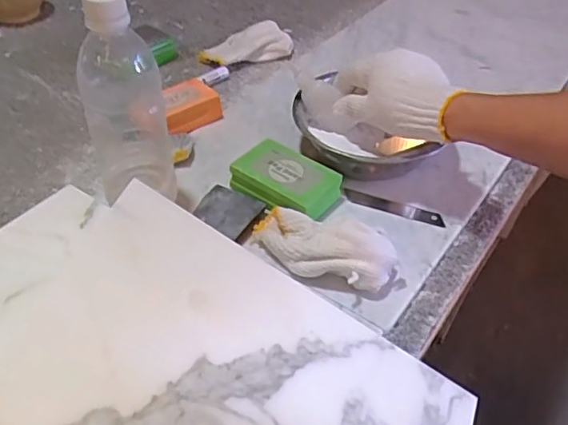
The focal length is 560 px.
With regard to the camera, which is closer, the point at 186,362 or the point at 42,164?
the point at 186,362

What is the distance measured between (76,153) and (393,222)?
347mm

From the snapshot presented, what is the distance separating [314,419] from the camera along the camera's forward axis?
1.203 ft

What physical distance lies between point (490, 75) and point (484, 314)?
0.702 m

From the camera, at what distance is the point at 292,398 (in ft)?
1.201

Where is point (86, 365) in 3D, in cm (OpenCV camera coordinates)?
(-11.3, 8.8, 32.3)

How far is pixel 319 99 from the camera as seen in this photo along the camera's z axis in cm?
58.1

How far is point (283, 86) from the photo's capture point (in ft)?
2.296

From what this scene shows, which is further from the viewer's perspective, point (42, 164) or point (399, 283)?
point (42, 164)

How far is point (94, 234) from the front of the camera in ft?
1.173

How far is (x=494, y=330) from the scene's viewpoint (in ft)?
4.166

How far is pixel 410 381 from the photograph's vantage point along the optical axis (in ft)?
1.353

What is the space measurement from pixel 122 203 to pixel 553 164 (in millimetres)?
313

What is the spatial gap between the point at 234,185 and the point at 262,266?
0.167m

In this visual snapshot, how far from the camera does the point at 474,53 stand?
0.766m

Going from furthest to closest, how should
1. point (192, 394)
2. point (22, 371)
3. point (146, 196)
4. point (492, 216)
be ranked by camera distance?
1. point (492, 216)
2. point (146, 196)
3. point (192, 394)
4. point (22, 371)

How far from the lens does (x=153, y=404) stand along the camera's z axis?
12.97 inches

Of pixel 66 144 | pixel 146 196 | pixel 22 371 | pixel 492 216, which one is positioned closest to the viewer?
pixel 22 371

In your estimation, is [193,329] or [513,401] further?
[513,401]

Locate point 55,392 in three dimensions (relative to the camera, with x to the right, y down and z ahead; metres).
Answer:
(-0.126, 0.099, 0.310)

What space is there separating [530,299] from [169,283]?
1.204 m

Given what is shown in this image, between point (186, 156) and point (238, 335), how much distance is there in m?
0.260

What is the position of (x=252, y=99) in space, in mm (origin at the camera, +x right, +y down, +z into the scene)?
(-38, -136, 680)
